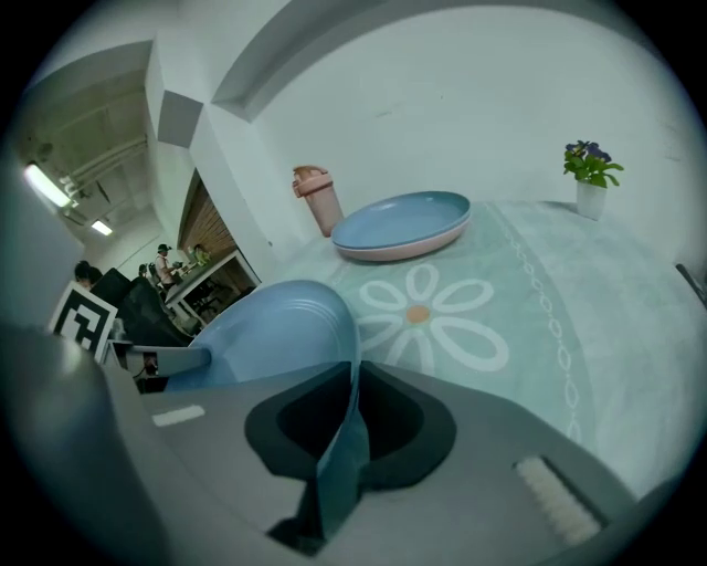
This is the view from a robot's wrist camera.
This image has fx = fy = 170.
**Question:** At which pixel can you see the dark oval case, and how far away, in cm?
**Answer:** not in the image

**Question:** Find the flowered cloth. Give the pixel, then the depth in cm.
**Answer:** <442, 315>, 13.8 cm

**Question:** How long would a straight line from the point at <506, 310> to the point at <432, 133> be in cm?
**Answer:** 49.3 cm

